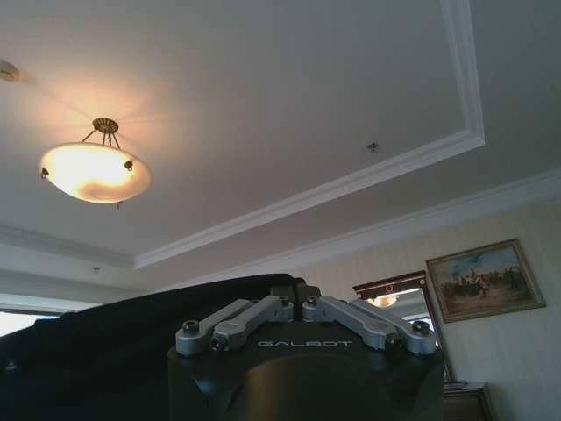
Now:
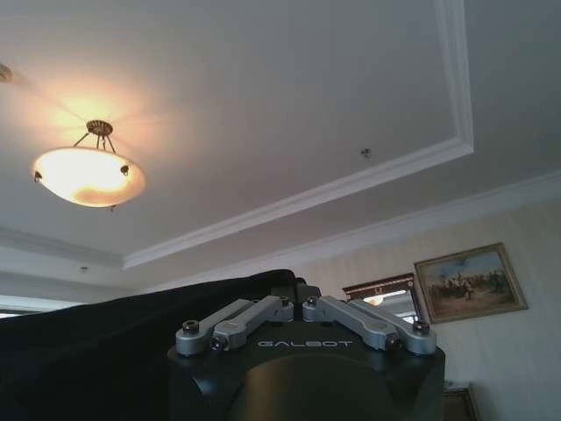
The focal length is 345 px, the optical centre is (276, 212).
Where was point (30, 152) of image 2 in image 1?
[37, 149]
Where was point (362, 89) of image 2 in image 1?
[366, 80]
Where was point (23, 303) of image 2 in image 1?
[37, 303]
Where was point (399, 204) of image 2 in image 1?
[409, 200]
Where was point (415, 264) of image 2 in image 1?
[427, 261]
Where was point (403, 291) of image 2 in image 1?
[416, 289]
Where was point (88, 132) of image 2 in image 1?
[95, 130]
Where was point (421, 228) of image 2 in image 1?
[432, 225]
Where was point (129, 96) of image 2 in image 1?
[133, 93]
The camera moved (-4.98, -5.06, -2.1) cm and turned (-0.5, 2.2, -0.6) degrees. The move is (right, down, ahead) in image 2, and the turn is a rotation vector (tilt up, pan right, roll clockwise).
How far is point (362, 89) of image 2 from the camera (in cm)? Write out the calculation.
In image 1: (366, 80)
Lens distortion: small
Corrected for the turn = (366, 80) rotated by (0.5, -2.2, 0.6) degrees = (354, 79)
Disparity in y = 79 - 89 = -10 px
Pixels from centre = 79 - 212 = -133 px
Depth = (focal length · move down - pixels from centre · move ahead) / disparity = (345 · (-5.06) - (-133) · (-2.1)) / (-10) = (-1745.7 - 279.3) / (-10) = -2025 / (-10) = 202.5 cm
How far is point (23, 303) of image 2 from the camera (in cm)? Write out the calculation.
In image 1: (37, 303)
Lens distortion: small
Corrected for the turn = (37, 303) rotated by (0.5, -2.2, 0.6) degrees = (16, 300)
Disparity in x = 16 - 23 = -7 px, too small to triangulate
Depth ≈ 396.2 cm
